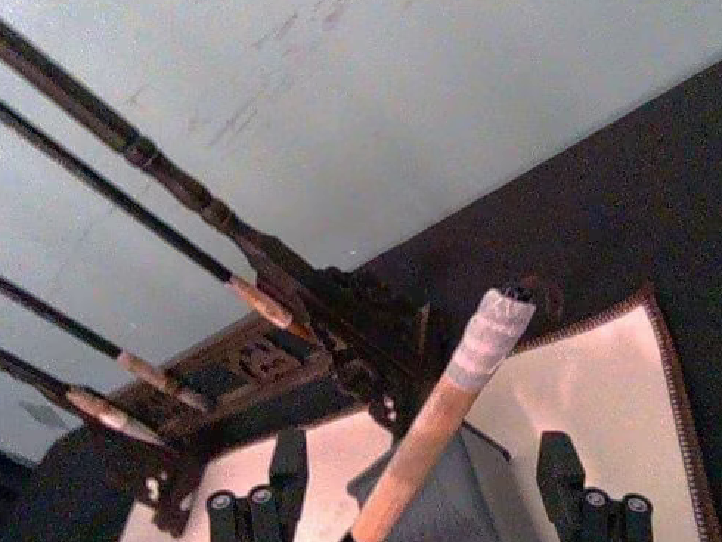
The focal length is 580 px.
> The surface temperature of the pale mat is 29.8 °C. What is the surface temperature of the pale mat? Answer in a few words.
29.8 °C
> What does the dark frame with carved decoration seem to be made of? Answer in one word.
Wood
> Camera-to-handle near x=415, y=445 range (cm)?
19
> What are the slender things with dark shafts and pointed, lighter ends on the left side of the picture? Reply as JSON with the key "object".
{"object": "brushes"}
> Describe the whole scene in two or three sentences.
Several brushes hang from a dark, ornately carved stand on the left, in front of a pale, scuffed wall. A tan stick with a whitish wrapped end and a dark tip rises from the bottom centre, in front of a grey object on a pale mat with a stitched border. Black gripper fingers show at the bottom edge, and the surface around the mat is dark.
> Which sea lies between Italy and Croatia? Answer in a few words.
The Adriatic Sea
